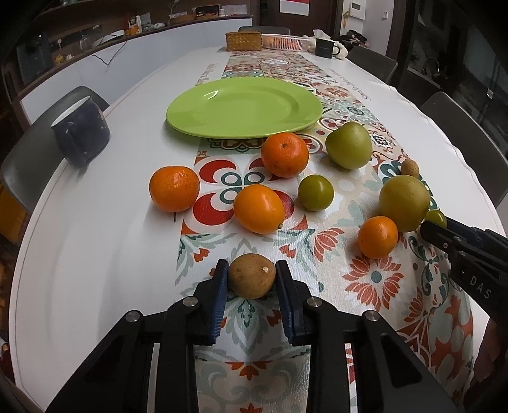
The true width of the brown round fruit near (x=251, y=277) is 24 millimetres.
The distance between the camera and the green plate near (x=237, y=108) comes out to 251 millimetres.
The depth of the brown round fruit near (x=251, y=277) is 94 millimetres.
